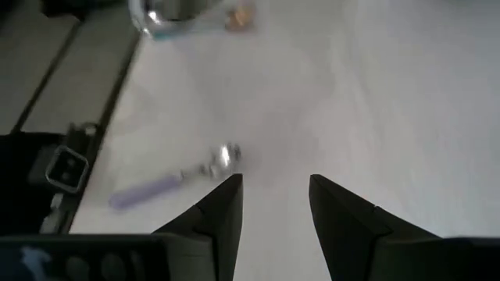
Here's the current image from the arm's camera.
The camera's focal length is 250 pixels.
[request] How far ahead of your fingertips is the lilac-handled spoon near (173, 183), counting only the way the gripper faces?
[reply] ~15.6 cm
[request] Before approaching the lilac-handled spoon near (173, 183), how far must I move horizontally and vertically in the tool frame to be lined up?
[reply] 10.2 cm to the left; 8.8 cm down
